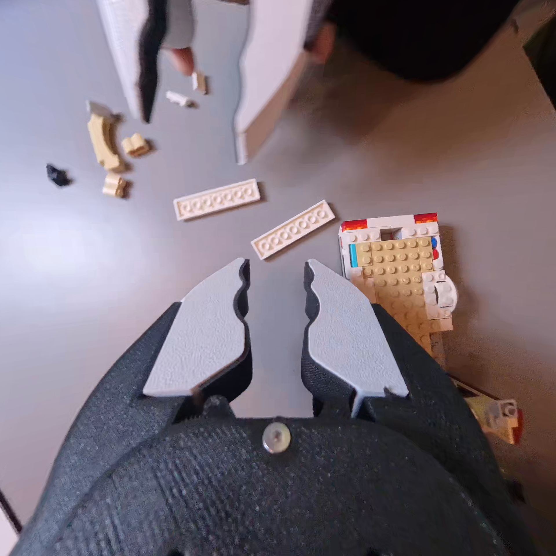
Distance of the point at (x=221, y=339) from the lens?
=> That's 78 millimetres.
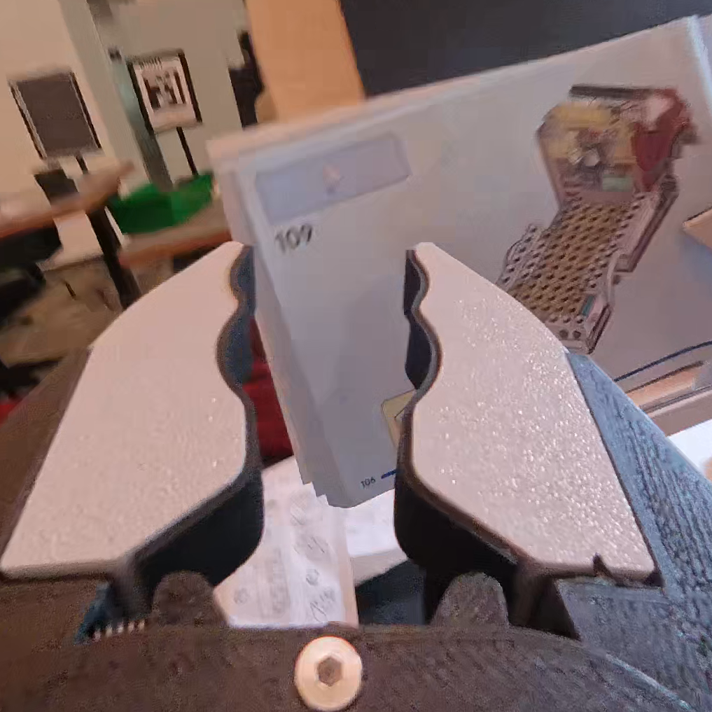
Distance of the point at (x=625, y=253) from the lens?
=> That's 209 millimetres.
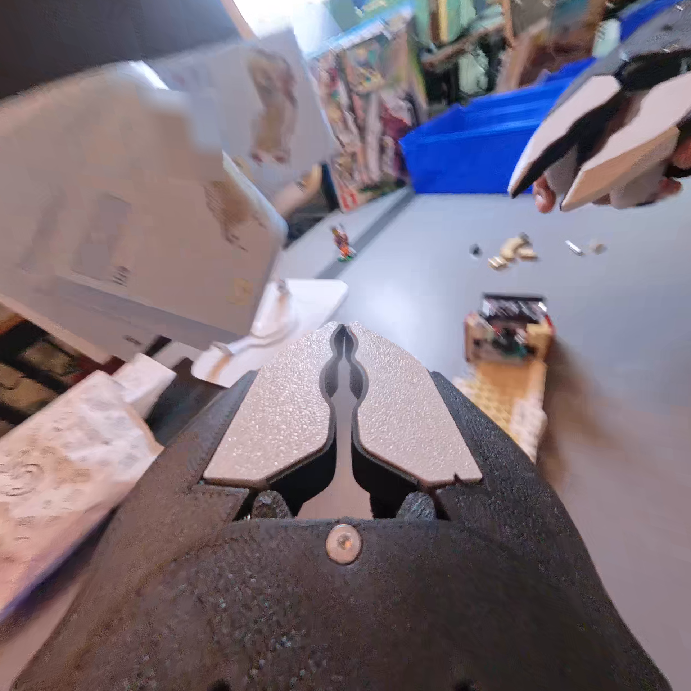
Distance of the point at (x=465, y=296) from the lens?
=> That's 359 millimetres.
